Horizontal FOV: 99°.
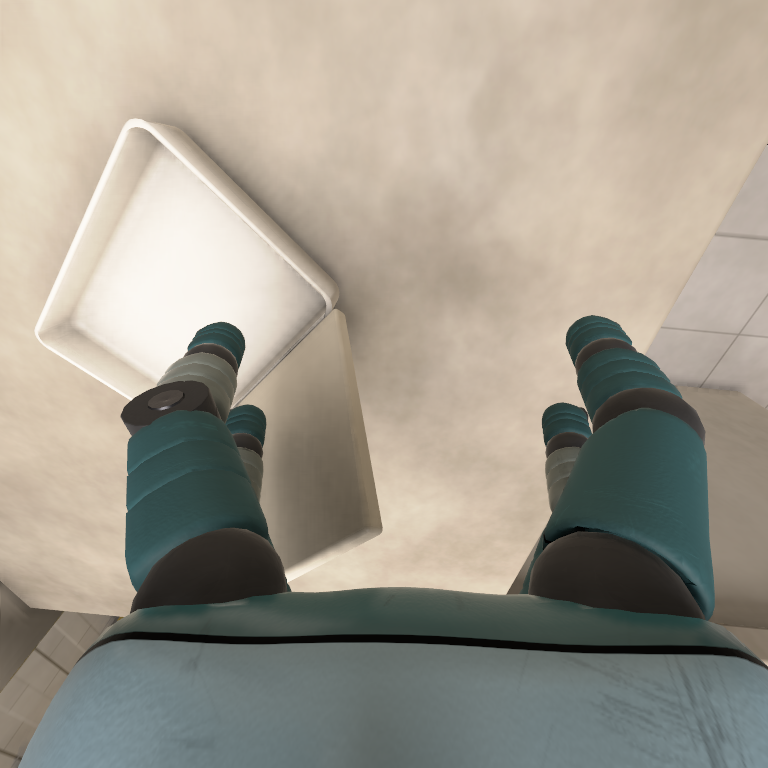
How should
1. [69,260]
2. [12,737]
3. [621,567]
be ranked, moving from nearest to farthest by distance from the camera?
1. [621,567]
2. [69,260]
3. [12,737]

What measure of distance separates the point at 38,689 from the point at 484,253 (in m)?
2.53

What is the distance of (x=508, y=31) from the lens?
14.1 cm

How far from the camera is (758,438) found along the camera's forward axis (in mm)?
999

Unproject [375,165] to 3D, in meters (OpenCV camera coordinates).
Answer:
(-0.004, -0.114, 0.170)

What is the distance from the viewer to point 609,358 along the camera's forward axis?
0.277 ft

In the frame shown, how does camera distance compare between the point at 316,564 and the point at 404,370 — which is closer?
the point at 316,564

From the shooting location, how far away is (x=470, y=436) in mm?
266

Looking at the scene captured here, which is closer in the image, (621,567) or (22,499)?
(621,567)

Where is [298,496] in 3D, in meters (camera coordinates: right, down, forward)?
(-0.034, 0.045, 0.128)

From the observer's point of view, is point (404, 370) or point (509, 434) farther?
point (509, 434)

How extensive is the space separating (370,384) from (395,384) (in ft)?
0.06

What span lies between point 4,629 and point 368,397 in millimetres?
679

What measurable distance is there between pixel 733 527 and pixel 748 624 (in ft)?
0.79

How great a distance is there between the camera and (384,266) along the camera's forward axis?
197 mm

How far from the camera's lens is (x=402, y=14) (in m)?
0.14

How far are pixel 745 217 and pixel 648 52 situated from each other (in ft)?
4.20

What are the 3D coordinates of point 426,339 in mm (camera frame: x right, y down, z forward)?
(29, -30, 222)

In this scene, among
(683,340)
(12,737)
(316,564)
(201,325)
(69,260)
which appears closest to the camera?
(316,564)

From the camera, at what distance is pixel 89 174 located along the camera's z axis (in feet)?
0.59

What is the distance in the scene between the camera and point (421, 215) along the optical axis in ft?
0.59

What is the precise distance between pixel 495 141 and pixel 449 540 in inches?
13.49

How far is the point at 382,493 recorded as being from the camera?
31.1 centimetres
